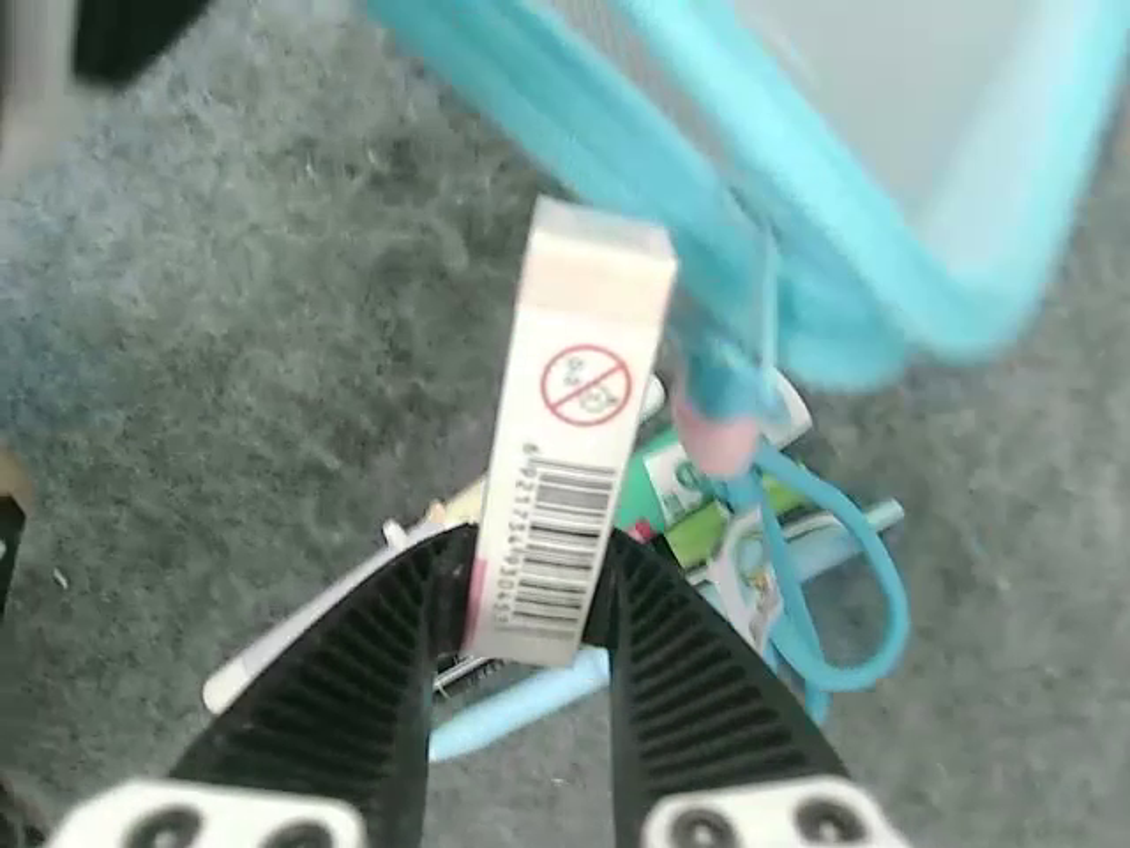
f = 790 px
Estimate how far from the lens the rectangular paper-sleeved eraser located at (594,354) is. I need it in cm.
Approximately 9.8 centimetres.
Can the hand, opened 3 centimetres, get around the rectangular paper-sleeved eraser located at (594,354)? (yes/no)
Yes.
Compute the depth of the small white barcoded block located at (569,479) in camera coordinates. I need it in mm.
Approximately 108 millimetres.
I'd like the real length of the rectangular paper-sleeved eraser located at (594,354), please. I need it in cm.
Approximately 6.7 centimetres.
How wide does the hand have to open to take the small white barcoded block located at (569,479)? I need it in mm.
Approximately 18 millimetres.
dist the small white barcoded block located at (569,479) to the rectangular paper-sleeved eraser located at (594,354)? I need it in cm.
Approximately 1.9 centimetres.
